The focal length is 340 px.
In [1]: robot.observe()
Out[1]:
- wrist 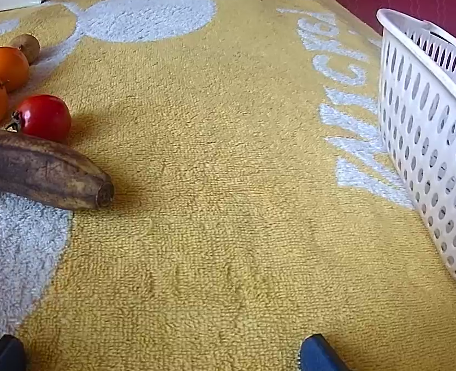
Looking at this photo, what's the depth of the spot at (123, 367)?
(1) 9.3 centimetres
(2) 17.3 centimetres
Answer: 1
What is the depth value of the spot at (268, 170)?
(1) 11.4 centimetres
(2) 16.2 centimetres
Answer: 2
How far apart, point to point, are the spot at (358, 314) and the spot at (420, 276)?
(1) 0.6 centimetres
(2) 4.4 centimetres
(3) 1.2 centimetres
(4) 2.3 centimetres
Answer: 2
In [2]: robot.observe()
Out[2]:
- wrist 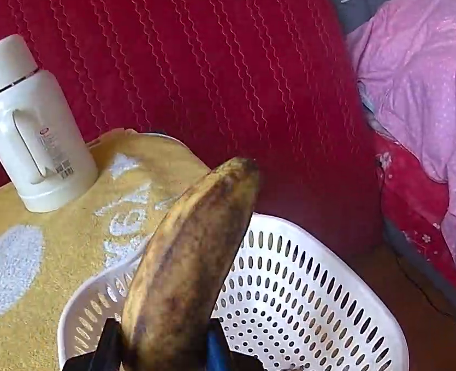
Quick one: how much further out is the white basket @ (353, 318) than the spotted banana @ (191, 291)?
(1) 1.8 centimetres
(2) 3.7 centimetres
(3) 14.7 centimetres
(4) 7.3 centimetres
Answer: 4
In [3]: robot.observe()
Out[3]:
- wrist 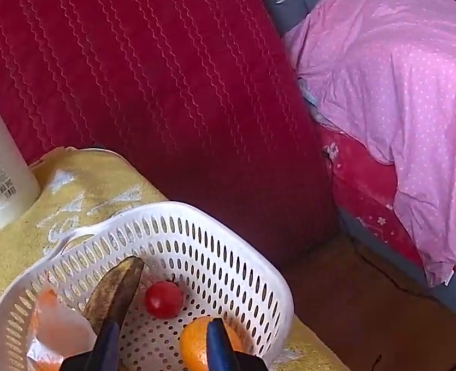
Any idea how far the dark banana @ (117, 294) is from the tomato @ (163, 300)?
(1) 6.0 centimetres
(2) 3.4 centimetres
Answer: 2
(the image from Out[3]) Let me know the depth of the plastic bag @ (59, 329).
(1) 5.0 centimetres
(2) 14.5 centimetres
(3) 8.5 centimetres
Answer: 2
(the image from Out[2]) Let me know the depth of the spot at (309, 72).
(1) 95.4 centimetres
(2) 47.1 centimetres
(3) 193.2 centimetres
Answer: 1
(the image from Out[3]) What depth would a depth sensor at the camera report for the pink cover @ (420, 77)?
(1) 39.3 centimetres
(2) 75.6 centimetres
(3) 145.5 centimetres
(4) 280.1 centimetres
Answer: 2
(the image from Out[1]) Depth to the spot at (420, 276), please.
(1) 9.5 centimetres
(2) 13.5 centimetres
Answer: 2
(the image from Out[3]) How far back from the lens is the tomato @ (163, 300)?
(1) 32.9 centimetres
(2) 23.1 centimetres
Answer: 2
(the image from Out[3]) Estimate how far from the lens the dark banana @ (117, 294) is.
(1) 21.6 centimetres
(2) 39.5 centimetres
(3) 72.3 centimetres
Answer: 1
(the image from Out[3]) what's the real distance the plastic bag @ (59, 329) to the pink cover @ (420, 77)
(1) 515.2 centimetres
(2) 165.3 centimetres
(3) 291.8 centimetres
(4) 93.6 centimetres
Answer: 4
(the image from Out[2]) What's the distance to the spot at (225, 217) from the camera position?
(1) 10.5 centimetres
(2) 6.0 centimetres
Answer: 1
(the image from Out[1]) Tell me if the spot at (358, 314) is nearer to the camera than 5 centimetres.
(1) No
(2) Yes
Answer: 1
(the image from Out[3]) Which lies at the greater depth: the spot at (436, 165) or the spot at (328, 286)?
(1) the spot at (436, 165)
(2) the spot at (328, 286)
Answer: 2
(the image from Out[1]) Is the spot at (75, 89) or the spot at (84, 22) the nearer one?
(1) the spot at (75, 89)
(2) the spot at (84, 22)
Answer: 1
